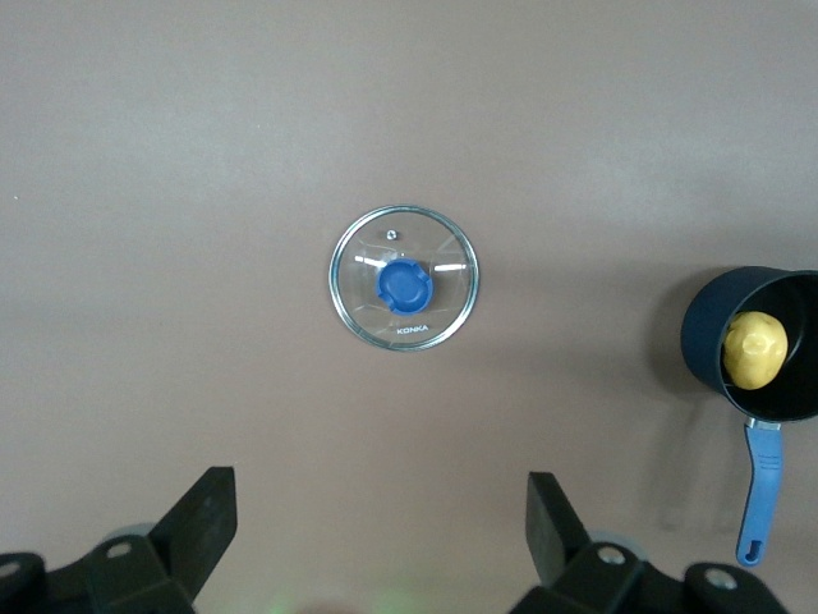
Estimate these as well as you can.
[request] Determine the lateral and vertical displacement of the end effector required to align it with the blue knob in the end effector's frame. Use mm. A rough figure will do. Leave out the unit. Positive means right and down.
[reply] [1, -57]
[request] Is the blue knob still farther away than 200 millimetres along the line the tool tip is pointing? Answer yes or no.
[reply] Yes
